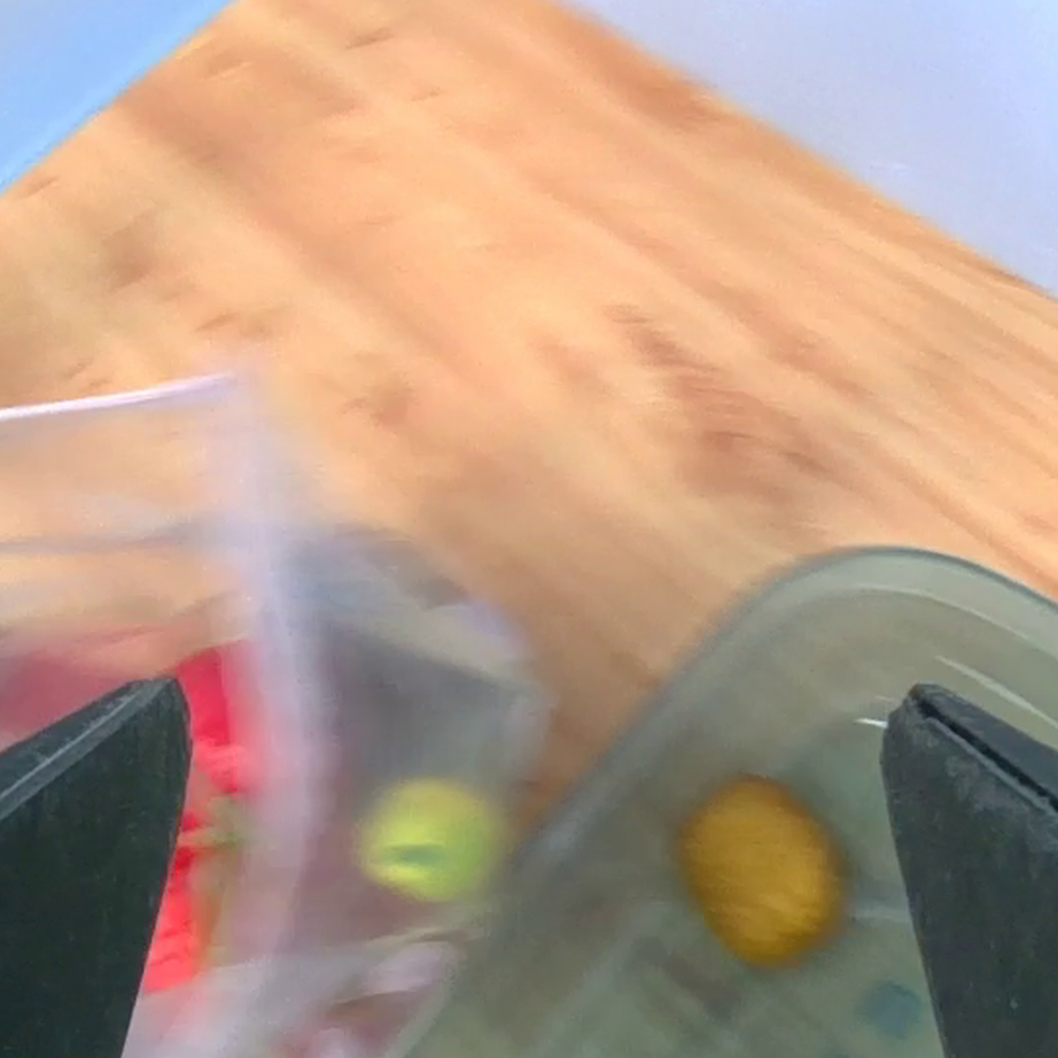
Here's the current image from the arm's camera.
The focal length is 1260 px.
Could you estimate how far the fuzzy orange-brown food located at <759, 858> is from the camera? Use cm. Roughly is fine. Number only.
45
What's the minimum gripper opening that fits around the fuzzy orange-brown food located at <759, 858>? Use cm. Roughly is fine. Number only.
6
